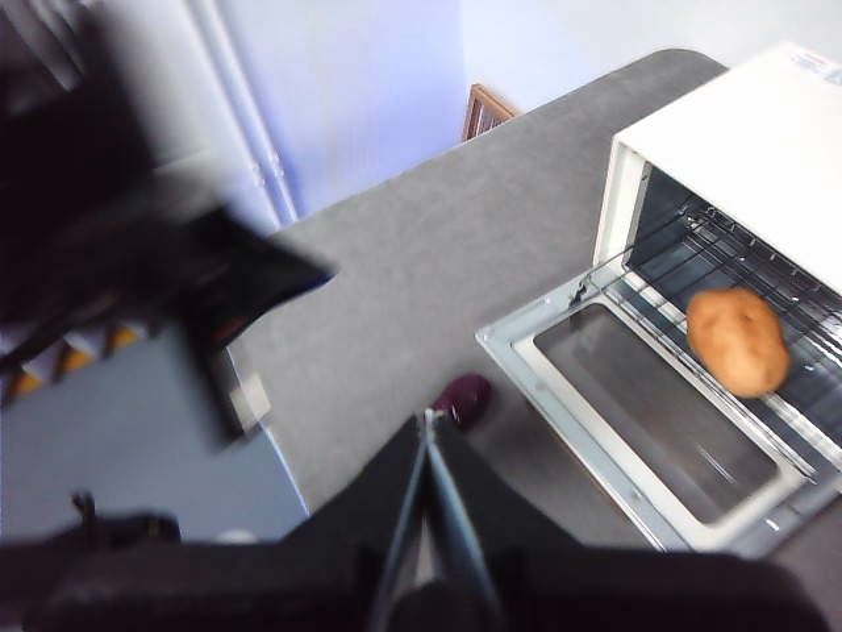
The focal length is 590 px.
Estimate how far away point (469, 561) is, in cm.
8.3
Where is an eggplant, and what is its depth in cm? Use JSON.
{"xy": [461, 396], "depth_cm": 54.4}
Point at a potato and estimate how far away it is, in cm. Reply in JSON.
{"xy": [740, 342], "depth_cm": 44.3}
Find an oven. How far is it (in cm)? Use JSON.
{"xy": [737, 146], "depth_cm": 45.8}
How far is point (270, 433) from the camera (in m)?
0.588
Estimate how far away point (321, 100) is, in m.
1.374
